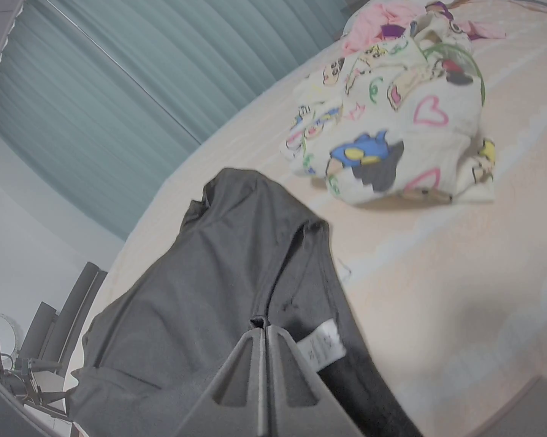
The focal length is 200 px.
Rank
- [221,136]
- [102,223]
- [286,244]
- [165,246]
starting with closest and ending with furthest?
[286,244] → [165,246] → [221,136] → [102,223]

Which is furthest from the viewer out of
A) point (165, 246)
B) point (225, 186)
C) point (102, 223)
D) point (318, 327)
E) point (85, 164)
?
point (102, 223)

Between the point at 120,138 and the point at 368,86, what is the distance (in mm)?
2005

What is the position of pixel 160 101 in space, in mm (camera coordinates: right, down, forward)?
(-870, -932, 1280)

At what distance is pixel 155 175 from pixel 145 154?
0.231m

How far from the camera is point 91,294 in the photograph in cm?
144.1

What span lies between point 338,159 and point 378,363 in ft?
0.397

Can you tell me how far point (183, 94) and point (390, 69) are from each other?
64.10 inches

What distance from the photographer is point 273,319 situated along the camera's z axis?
0.118m

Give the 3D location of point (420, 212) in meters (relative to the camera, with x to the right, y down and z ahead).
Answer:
(0.094, -0.005, 0.110)

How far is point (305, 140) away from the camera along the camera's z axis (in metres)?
0.184

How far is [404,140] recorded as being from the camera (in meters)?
0.092

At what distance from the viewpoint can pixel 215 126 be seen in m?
1.474

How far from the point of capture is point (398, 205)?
4.85 inches

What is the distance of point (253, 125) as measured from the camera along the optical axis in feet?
1.806

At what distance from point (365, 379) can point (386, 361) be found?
13 millimetres

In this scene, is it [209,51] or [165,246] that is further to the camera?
[209,51]

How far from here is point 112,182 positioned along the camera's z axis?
1630 mm

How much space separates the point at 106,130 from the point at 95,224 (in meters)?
1.238

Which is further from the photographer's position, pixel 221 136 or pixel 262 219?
pixel 221 136

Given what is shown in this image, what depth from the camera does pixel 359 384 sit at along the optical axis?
0.069 meters

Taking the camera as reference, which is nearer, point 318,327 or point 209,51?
point 318,327

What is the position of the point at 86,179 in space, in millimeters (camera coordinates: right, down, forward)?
(-1956, -439, 1531)
